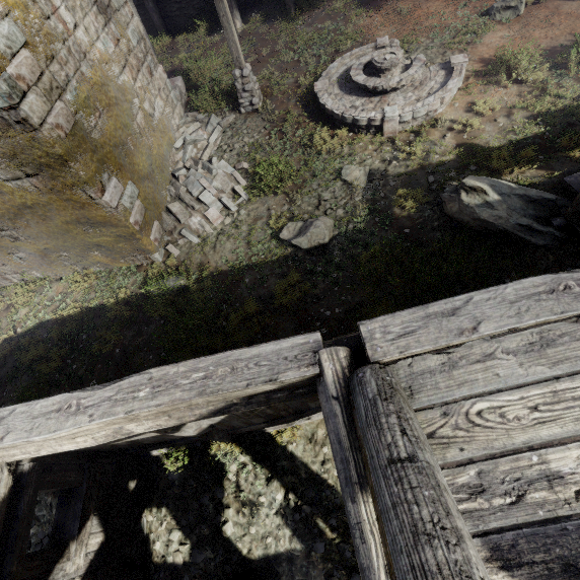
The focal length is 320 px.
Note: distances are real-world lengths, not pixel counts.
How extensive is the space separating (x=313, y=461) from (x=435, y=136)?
332 inches

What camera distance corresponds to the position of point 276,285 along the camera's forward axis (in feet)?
24.6

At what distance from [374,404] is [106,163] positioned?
306 inches

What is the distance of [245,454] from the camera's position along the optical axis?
628 centimetres

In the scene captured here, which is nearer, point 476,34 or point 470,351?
point 470,351

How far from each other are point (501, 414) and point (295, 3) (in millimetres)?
17493

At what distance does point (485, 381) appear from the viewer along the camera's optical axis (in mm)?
2626

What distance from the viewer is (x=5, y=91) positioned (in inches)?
197

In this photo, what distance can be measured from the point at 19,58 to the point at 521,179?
9912 millimetres

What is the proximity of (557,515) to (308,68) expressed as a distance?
13.5 metres

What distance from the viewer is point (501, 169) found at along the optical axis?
7.67 metres

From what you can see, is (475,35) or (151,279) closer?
(151,279)

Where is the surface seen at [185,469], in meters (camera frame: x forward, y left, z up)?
(6.42, 2.11, -3.59)

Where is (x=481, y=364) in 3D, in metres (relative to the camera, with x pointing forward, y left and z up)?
(2.69, -1.54, -0.60)

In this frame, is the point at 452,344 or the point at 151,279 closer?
the point at 452,344

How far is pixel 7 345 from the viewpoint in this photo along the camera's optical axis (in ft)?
28.9

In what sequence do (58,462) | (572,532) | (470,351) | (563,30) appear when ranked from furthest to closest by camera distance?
1. (563,30)
2. (58,462)
3. (470,351)
4. (572,532)

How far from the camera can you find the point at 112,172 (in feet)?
24.1

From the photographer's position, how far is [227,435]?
5.63 m

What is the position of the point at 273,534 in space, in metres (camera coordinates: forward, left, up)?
(5.86, 0.32, -4.41)

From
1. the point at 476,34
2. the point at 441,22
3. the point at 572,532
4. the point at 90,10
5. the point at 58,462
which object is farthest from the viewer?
the point at 441,22

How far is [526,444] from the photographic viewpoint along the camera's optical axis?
239 cm

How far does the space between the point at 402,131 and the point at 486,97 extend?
2.17 m
